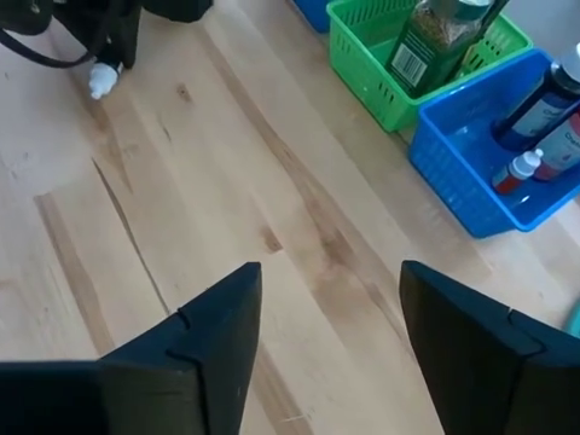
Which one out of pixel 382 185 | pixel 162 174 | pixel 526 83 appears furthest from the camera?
pixel 526 83

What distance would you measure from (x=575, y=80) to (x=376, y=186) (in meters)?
0.161

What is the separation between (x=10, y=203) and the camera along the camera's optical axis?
26.4 centimetres

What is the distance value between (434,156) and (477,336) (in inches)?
9.60

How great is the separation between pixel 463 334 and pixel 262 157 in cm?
25.1

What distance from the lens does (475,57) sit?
1.207 ft

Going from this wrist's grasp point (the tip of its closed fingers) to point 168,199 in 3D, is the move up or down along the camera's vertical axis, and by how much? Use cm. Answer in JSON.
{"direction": "up", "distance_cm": 3.0}

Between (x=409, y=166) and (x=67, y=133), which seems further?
(x=409, y=166)

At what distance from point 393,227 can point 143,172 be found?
0.190m

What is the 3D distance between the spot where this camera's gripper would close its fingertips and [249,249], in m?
0.172

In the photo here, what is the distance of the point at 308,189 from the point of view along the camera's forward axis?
0.993 ft

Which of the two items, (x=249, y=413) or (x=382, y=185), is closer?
(x=249, y=413)

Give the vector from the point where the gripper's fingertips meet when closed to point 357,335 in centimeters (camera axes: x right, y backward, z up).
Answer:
(3.1, -15.2, -6.1)

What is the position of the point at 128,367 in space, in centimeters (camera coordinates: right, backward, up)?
(-1.7, -4.2, -1.6)

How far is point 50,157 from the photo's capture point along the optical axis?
282mm

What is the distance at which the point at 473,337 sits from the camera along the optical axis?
6.9cm

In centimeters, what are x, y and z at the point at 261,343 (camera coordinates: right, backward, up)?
(-1.8, -25.1, -8.0)

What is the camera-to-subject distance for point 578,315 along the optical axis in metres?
0.281

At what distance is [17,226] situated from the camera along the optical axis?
259 mm

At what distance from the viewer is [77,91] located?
30.9 centimetres

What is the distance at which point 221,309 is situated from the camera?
0.077 meters

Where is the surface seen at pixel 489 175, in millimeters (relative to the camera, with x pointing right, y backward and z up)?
(173, -334, 36)

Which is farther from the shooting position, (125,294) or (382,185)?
(382,185)

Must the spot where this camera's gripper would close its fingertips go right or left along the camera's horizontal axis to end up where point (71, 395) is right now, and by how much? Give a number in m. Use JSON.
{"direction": "left", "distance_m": 0.034}

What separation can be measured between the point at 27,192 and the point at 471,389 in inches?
11.56

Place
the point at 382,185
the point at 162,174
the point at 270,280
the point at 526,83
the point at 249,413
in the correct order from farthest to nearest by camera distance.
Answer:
the point at 526,83 → the point at 382,185 → the point at 162,174 → the point at 270,280 → the point at 249,413

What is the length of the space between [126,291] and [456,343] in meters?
0.224
